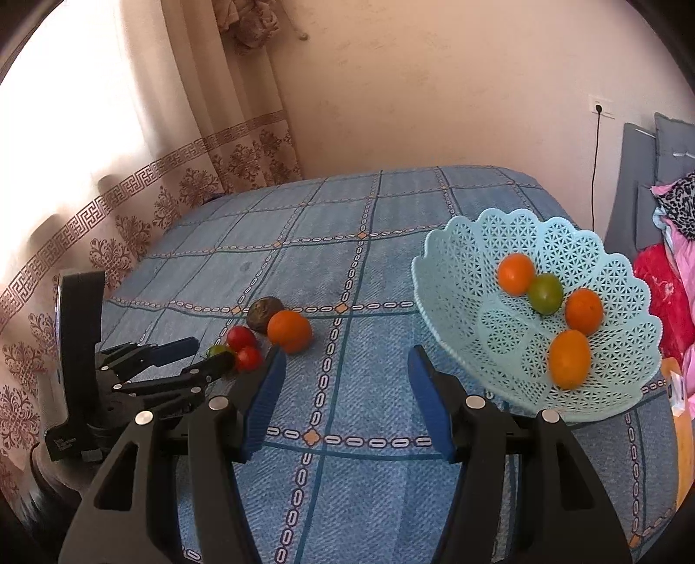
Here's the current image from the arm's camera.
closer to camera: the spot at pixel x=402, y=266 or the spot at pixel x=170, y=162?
spot at pixel x=402, y=266
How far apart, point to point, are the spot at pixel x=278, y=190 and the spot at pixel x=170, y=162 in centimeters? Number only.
36.0
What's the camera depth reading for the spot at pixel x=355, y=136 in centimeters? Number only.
105.4
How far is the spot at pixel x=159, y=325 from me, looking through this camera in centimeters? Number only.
28.6
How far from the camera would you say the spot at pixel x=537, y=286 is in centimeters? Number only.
17.5
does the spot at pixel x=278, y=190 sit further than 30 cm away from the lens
Yes
